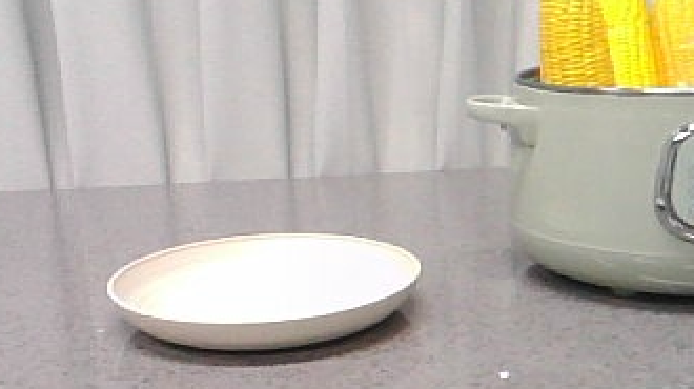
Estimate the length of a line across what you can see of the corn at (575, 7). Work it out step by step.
Real size ≈ 3.6 cm
Opposite edges: (541, 7), (598, 7)
Apparent size = 598 − 541 = 57 px
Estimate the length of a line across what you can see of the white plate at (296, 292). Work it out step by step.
Real size ≈ 18.7 cm
Opposite edges: (108, 292), (409, 292)
Apparent size = 409 − 108 = 301 px
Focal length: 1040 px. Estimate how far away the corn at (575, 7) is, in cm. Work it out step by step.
Depth = focal length × real size / apparent size = 1040 × 3.6 / 57 = 65.7 cm
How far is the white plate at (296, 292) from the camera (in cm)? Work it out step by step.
Depth = focal length × real size / apparent size = 1040 × 18.7 / 301 = 64.6 cm
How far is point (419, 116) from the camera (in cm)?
112.7
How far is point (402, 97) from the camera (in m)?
1.12
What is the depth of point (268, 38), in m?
1.08
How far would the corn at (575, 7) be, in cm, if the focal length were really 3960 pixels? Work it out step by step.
Depth = focal length × real size / apparent size = 3960 × 3.6 / 57 = 250.1 cm
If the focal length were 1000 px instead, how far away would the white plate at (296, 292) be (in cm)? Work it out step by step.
Depth = focal length × real size / apparent size = 1000 × 18.7 / 301 = 62.1 cm
